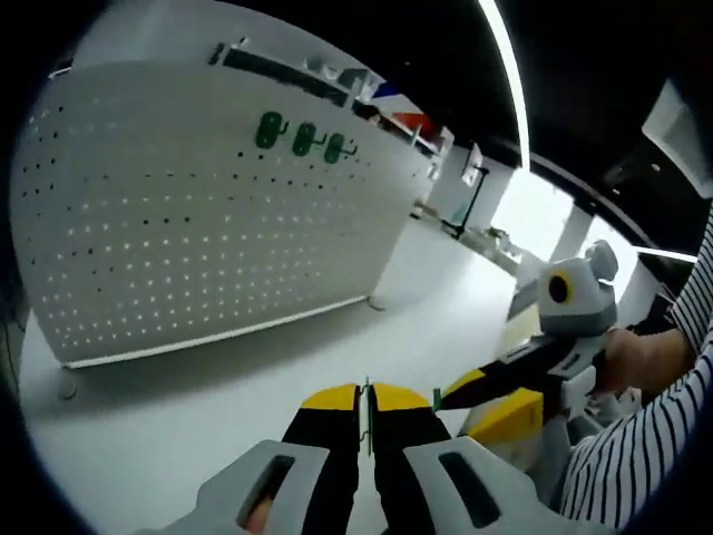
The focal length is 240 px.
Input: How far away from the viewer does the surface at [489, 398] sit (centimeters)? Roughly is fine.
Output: Somewhere near 15 centimeters.
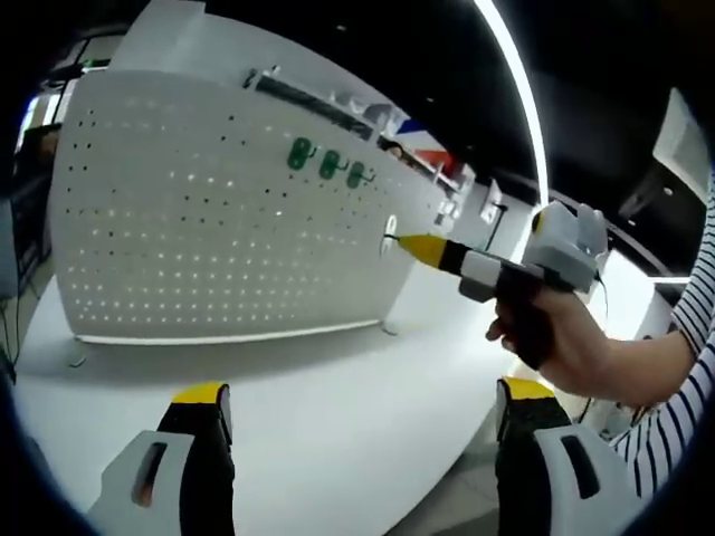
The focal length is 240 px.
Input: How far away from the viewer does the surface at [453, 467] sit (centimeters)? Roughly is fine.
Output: Somewhere near 26 centimeters.
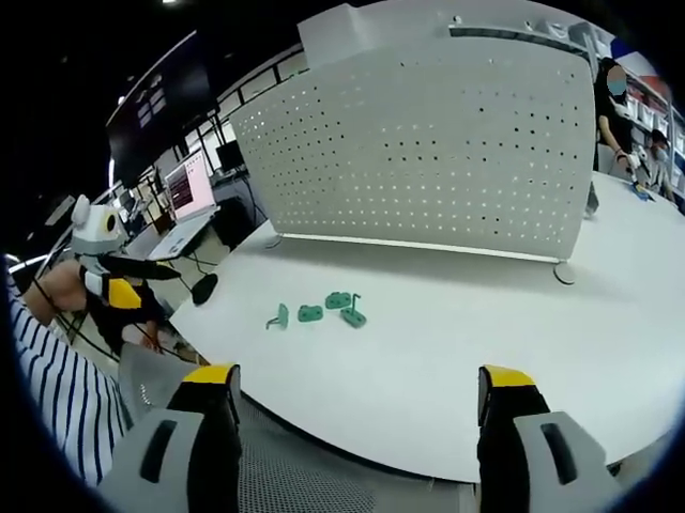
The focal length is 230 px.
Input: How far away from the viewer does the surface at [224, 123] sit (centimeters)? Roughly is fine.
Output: Somewhere near 386 centimeters.
